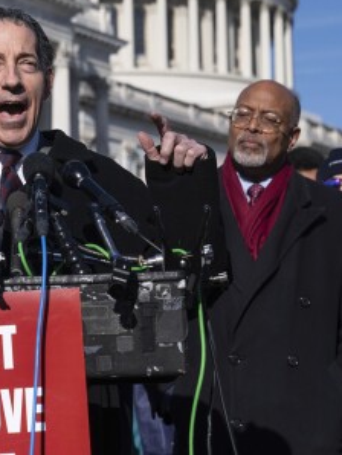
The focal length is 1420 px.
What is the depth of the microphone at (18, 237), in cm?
426.6
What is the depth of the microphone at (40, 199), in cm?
428.9
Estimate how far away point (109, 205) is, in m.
4.32
